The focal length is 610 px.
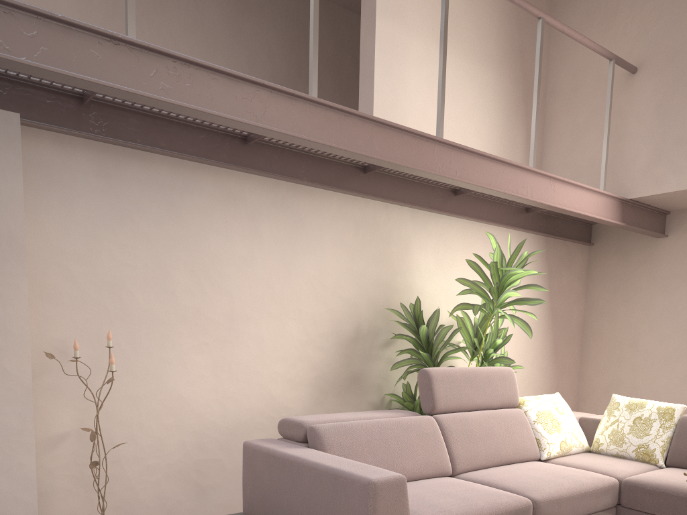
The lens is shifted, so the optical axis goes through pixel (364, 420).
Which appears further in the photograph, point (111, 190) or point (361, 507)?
point (111, 190)

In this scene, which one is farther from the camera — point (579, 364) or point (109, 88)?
point (579, 364)

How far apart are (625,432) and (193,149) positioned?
10.0 ft

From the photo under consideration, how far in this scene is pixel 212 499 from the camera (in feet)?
11.9

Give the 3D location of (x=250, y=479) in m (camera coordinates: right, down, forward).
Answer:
(-0.54, 0.28, 2.91)

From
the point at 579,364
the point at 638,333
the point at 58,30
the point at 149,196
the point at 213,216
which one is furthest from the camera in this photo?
the point at 579,364

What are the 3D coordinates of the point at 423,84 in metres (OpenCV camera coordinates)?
(0.43, -2.42, 4.38)

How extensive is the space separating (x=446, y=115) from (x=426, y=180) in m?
0.65

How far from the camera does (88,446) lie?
124 inches

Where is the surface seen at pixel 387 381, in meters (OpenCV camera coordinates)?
(0.17, -0.27, 4.37)

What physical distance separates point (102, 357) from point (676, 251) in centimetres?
460

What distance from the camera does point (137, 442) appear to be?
3297 mm

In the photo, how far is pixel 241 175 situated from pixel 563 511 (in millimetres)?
2557

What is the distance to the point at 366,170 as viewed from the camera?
399 centimetres

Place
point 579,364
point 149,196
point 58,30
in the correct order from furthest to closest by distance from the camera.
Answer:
1. point 579,364
2. point 149,196
3. point 58,30

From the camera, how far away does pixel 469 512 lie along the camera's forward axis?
2.60 m

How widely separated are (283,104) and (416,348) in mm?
1740

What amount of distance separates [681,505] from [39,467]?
10.6 ft

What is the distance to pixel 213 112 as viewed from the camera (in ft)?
8.51

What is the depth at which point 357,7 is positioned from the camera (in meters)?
5.85

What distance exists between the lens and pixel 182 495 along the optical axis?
3.50 m

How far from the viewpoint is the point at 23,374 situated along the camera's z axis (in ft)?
9.03
